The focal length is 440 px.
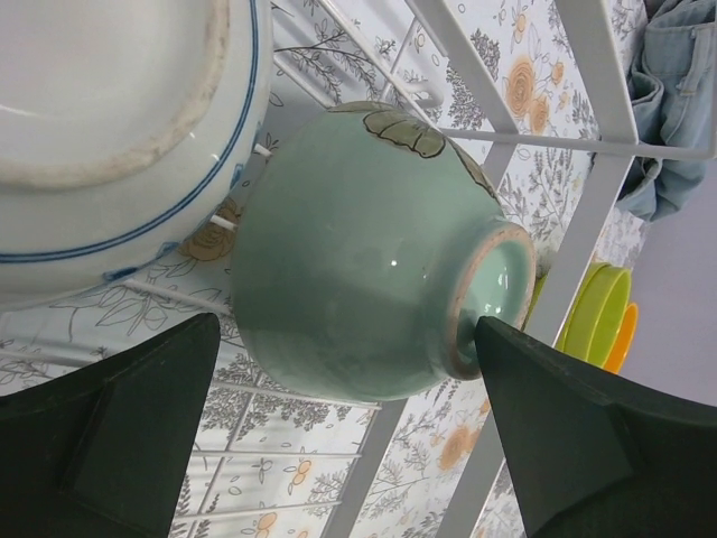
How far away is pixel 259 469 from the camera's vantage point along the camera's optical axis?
0.796ft

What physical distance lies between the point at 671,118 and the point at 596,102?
1.143 ft

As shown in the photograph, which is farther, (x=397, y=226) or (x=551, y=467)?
(x=397, y=226)

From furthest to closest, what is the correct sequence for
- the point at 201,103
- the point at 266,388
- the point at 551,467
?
the point at 266,388, the point at 551,467, the point at 201,103

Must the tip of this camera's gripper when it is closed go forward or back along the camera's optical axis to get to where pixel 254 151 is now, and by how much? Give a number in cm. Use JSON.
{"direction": "forward", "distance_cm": 3.4}

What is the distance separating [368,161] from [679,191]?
20.90 inches

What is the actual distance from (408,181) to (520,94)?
0.807 ft

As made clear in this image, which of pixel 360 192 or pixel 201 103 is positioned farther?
pixel 360 192

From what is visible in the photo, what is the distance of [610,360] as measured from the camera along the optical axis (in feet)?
1.759

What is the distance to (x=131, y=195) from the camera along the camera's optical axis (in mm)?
71

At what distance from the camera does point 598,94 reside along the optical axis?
0.558ft

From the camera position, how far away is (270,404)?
0.234m

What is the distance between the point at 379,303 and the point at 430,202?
0.031 meters

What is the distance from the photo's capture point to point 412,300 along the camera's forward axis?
116mm

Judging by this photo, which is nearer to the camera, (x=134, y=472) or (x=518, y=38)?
(x=134, y=472)

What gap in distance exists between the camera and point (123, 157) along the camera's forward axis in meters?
0.063

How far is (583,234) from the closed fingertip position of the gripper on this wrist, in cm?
11.0

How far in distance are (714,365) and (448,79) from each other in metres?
0.637

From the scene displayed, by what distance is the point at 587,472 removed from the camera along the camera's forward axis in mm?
80

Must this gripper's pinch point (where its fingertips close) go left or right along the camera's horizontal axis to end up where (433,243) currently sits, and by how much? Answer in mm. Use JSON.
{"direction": "right", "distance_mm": 24}

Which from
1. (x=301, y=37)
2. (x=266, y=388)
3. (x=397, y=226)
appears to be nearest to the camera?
(x=397, y=226)

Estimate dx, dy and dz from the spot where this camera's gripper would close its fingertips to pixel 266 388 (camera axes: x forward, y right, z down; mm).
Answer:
(79, -42, 42)

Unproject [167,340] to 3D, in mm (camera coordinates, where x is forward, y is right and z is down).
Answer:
(116, -48, 18)

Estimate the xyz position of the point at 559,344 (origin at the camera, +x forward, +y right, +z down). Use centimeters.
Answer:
(38.3, 18.4, 6.3)

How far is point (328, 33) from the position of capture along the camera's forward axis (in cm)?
19.4

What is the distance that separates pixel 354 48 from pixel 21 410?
0.194 m

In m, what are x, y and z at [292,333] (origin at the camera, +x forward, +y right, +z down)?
(0.125, -0.016, 0.017)
